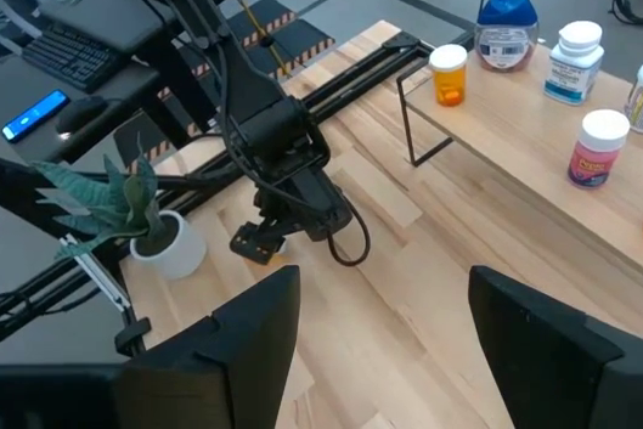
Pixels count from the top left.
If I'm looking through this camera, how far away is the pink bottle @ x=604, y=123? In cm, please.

about 35.9 centimeters

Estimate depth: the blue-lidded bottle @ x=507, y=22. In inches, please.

about 18.8 inches

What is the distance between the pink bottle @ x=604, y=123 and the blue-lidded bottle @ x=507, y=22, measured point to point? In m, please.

about 0.195 meters

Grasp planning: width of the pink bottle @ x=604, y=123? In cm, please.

about 3.7 centimeters

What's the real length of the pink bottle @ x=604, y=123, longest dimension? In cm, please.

about 8.2 centimeters

